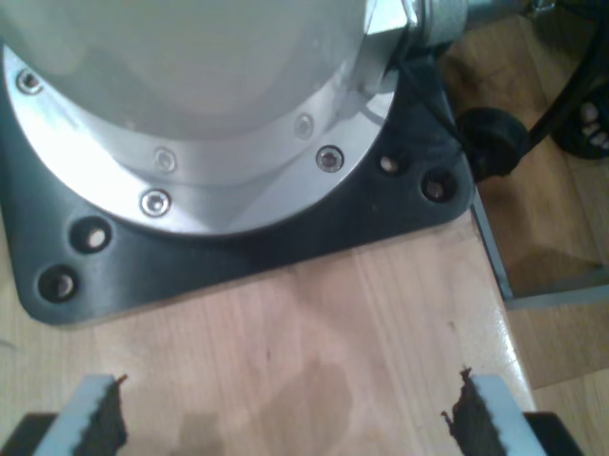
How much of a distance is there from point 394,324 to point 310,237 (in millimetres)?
43

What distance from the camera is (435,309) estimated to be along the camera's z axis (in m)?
0.189

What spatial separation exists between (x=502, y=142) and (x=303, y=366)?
0.323 ft

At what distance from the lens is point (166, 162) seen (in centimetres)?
12.1

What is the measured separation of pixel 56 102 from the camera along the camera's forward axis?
9.8cm

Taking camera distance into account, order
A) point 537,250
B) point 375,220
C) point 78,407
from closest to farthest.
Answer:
point 78,407 < point 375,220 < point 537,250

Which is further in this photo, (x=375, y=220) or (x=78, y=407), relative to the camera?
(x=375, y=220)

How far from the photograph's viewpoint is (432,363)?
0.187m

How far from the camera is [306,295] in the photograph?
188mm

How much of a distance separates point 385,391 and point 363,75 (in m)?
0.105

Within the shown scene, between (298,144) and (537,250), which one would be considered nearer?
(298,144)

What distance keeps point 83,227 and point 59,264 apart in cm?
1.3

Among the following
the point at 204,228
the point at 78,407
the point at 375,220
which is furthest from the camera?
the point at 375,220

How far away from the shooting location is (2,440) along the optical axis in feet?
0.576

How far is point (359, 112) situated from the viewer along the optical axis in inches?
5.82

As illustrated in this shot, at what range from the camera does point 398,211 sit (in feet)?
0.618

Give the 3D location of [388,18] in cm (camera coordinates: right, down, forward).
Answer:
(1.7, -4.3, 11.6)

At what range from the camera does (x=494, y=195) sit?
92.7 cm

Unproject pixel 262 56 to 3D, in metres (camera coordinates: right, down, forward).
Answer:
(-0.006, -0.025, 0.084)

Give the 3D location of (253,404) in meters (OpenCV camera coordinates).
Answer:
(-0.016, 0.054, 0.182)

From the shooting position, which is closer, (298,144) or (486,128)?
(298,144)

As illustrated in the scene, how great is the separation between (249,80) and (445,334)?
126 mm
